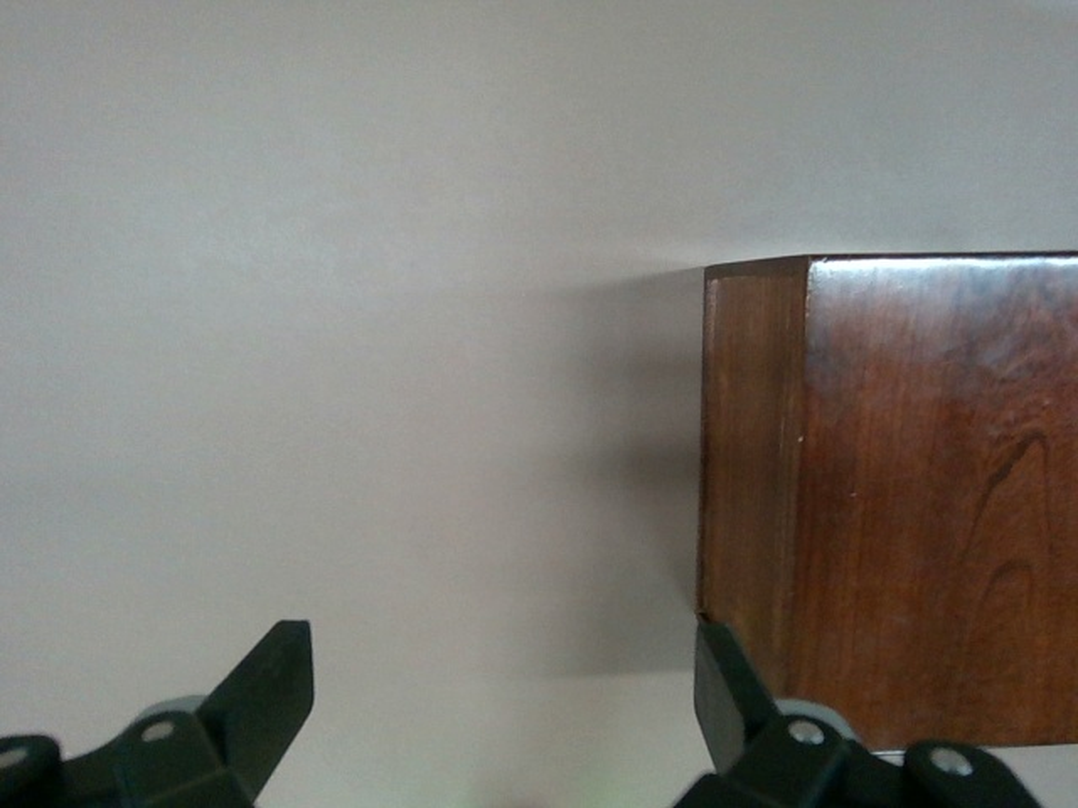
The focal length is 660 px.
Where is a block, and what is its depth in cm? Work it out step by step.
Location: (888, 487)
Endpoints: (887, 256), (887, 748)
Size in pixels = 748 - 256 = 492 px
Real size ≈ 33.7 cm
Depth = focal length · real size / size in pixels = 660 · 33.7 / 492 = 45.2 cm
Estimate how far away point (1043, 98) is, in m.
0.590
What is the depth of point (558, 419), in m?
0.619
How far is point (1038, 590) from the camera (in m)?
0.438
